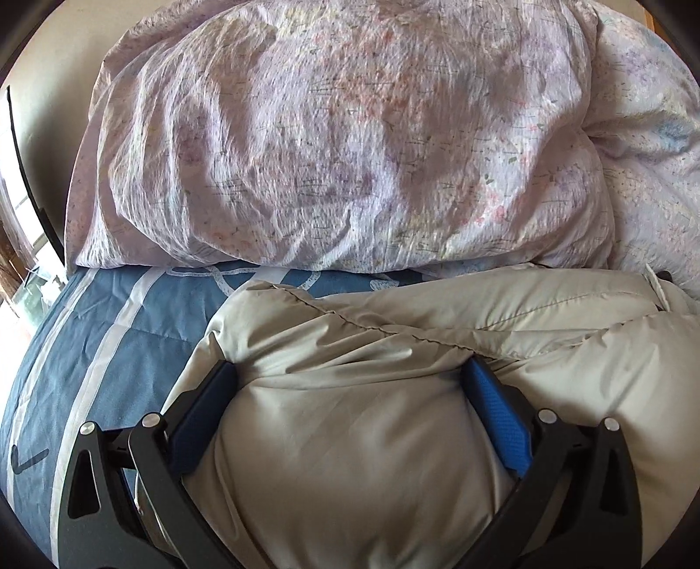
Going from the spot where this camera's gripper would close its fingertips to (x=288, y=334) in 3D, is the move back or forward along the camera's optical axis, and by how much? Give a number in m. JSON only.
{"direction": "back", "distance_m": 0.020}

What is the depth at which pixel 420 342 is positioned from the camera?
11.1 centimetres

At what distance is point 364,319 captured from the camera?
118 millimetres

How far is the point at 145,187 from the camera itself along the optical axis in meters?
0.152

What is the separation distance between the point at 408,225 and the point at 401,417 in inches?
3.88

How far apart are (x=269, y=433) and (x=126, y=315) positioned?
19.5 centimetres

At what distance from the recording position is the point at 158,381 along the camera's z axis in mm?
141

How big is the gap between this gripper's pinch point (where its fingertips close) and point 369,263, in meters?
0.065

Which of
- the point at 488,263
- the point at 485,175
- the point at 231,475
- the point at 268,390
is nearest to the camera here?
the point at 231,475

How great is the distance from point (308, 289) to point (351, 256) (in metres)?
0.042

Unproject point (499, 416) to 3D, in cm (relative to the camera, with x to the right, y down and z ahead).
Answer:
(5.4, 4.7, 7.7)

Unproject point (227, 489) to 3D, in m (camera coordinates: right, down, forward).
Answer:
(-0.043, 0.072, 0.067)

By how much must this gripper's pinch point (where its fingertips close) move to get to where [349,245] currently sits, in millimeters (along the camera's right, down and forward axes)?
(1, -58, 34)

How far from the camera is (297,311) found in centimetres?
11.8

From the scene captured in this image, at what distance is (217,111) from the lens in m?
0.134

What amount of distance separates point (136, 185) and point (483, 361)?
10.08 inches

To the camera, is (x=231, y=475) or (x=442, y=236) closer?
(x=231, y=475)

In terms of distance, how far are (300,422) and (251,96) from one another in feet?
0.587

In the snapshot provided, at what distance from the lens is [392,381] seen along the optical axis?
4.16 inches

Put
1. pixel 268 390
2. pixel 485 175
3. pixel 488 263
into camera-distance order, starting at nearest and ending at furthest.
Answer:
pixel 268 390, pixel 485 175, pixel 488 263

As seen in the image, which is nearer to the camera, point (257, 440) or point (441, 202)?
point (257, 440)

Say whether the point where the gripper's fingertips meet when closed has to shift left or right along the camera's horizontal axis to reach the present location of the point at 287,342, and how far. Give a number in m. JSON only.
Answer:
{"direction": "left", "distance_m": 0.026}

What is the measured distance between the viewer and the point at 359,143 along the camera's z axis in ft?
0.417

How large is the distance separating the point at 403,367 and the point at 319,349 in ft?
0.115

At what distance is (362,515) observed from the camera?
0.215ft

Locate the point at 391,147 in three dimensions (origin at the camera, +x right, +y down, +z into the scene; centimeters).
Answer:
(2.2, -7.0, 12.4)

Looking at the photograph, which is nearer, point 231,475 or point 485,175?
point 231,475
